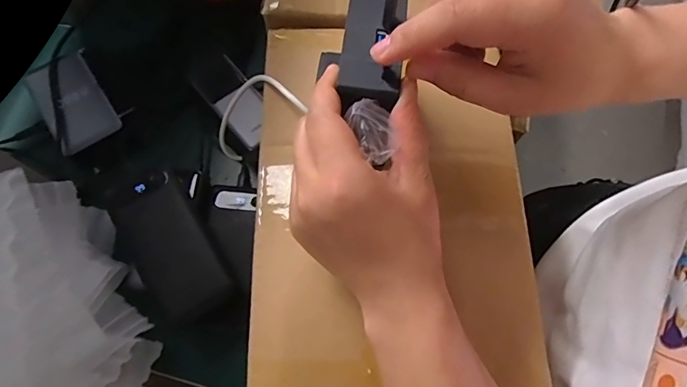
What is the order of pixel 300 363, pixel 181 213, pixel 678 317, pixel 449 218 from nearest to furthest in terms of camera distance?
pixel 678 317
pixel 300 363
pixel 449 218
pixel 181 213

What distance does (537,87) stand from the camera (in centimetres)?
21.2

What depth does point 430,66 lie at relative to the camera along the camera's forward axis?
21.9 cm

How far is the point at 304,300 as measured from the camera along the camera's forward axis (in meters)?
0.273

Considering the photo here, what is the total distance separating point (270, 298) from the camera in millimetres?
276

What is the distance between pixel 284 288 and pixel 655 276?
0.703ft

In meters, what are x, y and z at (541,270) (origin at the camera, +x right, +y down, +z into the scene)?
(0.155, 0.060, 0.355)

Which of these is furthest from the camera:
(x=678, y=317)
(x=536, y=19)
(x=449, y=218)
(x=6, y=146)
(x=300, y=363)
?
(x=6, y=146)

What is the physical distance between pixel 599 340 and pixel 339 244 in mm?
184

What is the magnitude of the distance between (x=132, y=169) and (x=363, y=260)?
1.058 feet

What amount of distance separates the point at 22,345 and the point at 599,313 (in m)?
0.365

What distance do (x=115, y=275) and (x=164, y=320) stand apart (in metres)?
0.065

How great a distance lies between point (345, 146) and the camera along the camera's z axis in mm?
208

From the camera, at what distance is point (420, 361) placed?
0.720 feet

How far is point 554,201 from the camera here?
1.427ft

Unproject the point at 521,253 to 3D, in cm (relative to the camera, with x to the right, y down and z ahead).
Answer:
(11.6, 3.9, 29.6)

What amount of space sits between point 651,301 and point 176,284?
372mm

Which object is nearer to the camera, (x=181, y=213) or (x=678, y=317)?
(x=678, y=317)

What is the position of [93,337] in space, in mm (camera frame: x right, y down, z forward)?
(-172, 99, 313)

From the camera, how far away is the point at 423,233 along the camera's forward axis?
0.734 ft

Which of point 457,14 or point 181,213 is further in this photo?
point 181,213

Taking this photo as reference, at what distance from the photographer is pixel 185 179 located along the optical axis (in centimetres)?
46.6

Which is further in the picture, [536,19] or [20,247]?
[20,247]
